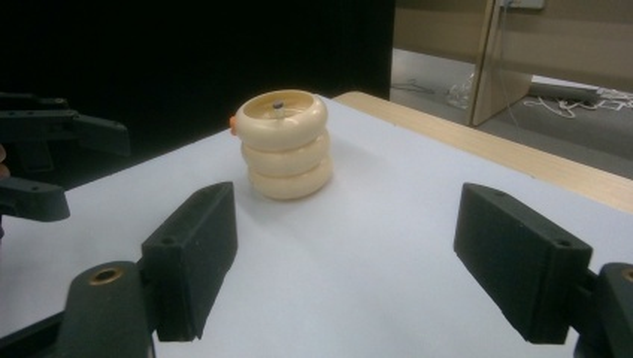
Depth of the holder @ (x=288, y=146) from the viewer?
Answer: 33.0 centimeters.
Tell me the width of the holder @ (x=288, y=146) in the real world.
Answer: 9.4 centimeters.
